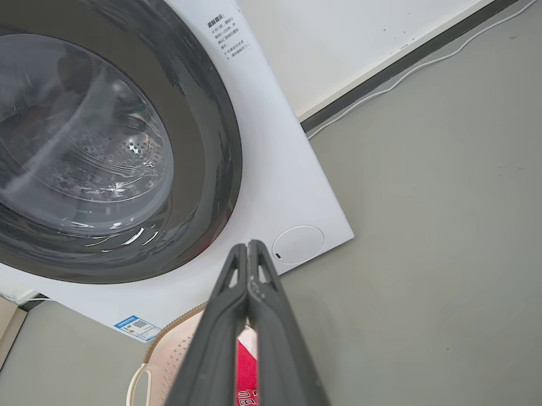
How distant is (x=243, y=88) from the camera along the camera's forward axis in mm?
363

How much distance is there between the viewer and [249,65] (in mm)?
349

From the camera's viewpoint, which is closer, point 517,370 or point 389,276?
point 517,370

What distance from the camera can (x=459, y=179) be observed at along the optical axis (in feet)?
1.870

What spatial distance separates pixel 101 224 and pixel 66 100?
0.207m

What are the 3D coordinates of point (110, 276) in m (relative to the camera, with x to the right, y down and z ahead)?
(-0.294, 0.135, 0.481)

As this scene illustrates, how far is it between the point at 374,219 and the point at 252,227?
26.6 cm

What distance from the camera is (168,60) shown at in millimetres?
282

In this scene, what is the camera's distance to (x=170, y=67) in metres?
0.287

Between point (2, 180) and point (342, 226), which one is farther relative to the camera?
point (342, 226)

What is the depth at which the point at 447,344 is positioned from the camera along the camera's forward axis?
1.356 feet

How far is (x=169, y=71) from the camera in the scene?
0.948ft

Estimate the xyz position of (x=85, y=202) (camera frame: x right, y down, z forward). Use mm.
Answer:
(-310, -1, 433)

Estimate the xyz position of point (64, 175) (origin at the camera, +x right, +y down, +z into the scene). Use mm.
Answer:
(-325, -44, 403)

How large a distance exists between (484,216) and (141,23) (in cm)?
58.9

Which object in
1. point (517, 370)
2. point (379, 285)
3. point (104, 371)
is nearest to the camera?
point (517, 370)

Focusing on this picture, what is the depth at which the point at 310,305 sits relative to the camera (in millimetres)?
555

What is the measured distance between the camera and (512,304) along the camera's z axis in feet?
1.324

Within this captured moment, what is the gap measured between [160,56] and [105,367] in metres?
0.834

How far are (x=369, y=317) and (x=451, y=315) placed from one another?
0.120 meters

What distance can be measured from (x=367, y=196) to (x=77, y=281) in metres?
0.628

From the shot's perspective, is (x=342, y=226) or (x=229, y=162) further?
(x=342, y=226)

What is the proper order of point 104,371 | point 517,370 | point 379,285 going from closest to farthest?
point 517,370 < point 379,285 < point 104,371
